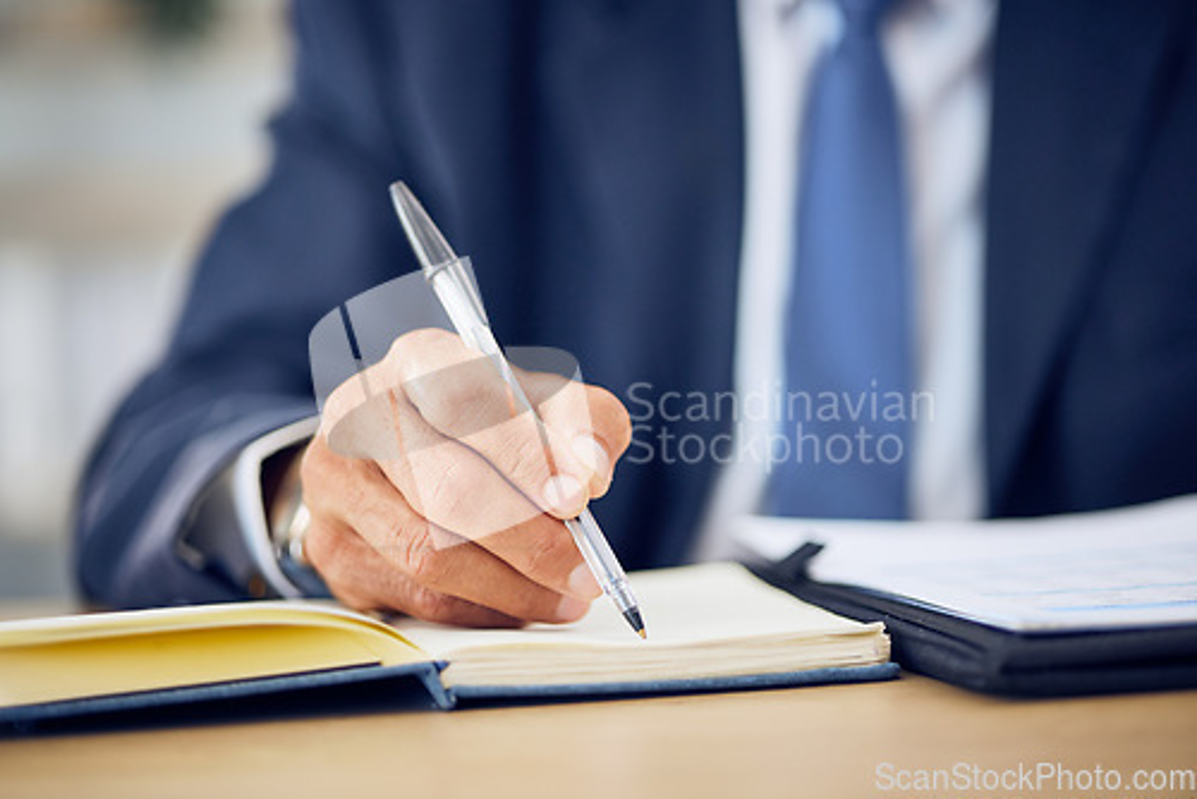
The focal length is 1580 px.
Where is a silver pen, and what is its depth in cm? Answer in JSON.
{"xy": [487, 345], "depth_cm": 42.7}
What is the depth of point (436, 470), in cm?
42.4
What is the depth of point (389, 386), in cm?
42.6
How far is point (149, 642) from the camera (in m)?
0.418
